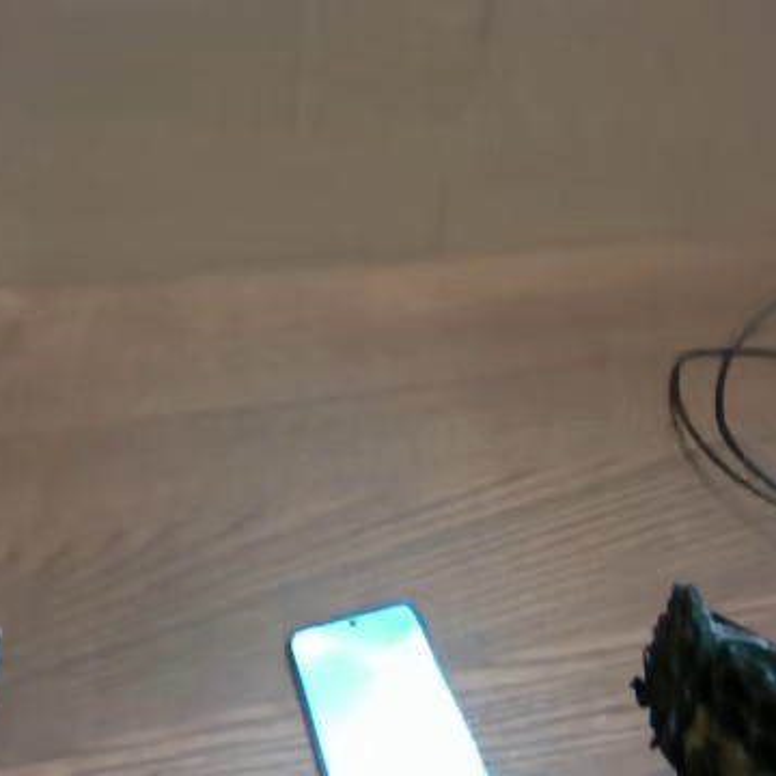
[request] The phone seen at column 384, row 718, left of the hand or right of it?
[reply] right
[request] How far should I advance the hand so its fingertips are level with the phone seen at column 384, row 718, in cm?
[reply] 16.9
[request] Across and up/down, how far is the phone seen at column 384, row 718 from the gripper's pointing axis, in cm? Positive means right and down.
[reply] [2.7, 22.7]
